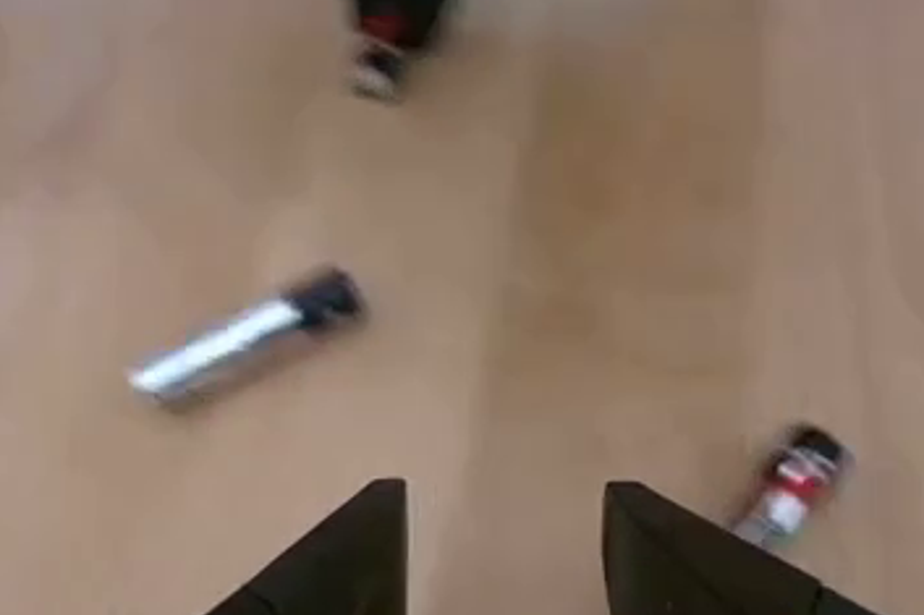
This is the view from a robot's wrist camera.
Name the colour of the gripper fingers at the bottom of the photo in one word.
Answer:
Black
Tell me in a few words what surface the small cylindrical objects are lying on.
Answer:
A light brown, wood-like surface
gap between jaw tips and the silvery battery seen at (x=242, y=338)? Round it.
Answer:
0.07m
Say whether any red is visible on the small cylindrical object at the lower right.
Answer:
Yes, there is red
Is the small dark battery seen at (x=789, y=480) left or right of the gripper, and by how much? Round it.
Answer:
right 0.05m
